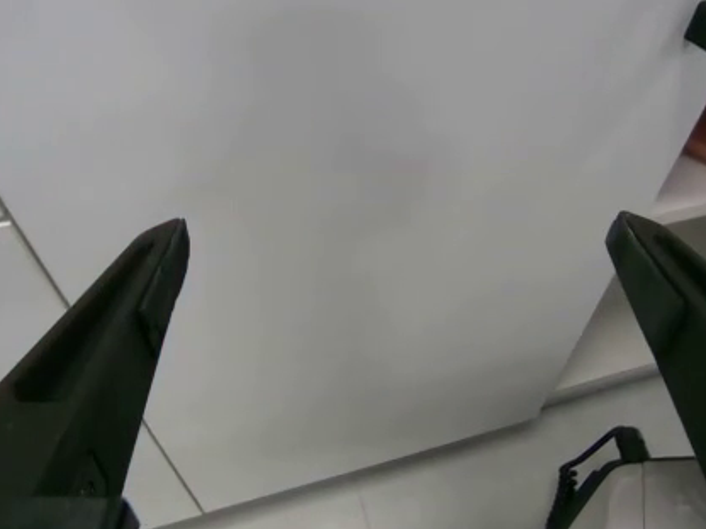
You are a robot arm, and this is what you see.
From the camera's viewpoint, the closer of point (525, 297) and point (382, 246) is point (382, 246).
Point (360, 66) appears at a camera distance of 22.5 cm.
Of point (131, 222) and point (501, 343), the one farther from the camera is point (501, 343).
